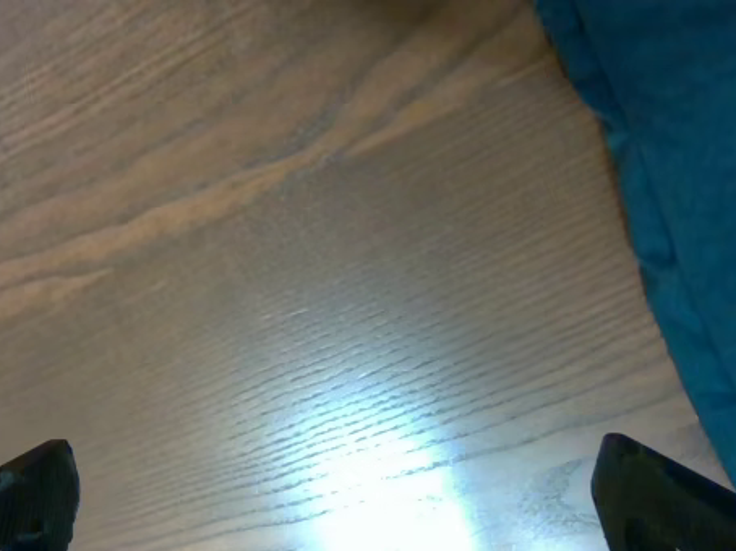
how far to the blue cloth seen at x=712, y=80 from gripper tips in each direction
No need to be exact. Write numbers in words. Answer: One hundred fifty-six millimetres to the right; sixty-one millimetres up; one hundred fifty-nine millimetres forward
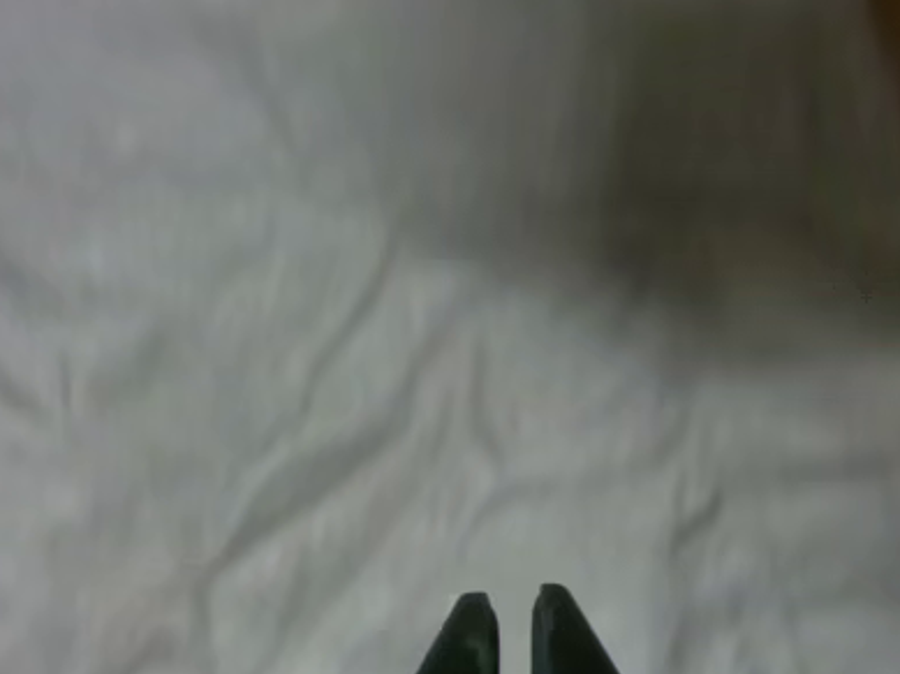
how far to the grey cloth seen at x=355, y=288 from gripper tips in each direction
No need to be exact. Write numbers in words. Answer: Forty-one millimetres to the left; eleven millimetres up; one hundred fifteen millimetres forward
